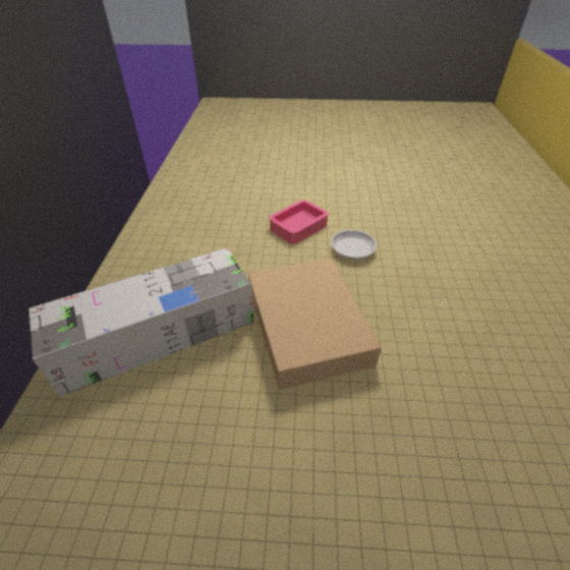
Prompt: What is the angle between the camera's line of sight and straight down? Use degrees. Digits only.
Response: 47

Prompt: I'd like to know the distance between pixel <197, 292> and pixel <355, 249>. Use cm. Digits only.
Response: 27

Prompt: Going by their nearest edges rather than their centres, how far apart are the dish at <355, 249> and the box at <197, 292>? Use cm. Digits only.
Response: 16

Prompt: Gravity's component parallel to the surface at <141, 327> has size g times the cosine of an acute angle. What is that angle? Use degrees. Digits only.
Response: 1

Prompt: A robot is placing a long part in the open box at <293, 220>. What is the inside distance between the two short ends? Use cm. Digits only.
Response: 7

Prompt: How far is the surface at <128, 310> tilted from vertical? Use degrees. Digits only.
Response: 90

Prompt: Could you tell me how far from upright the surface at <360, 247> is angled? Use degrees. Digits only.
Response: 90

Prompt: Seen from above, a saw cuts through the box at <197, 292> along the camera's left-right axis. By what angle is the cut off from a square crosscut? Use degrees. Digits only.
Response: 63

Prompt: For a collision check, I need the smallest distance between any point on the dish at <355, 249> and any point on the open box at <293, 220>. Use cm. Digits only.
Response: 4

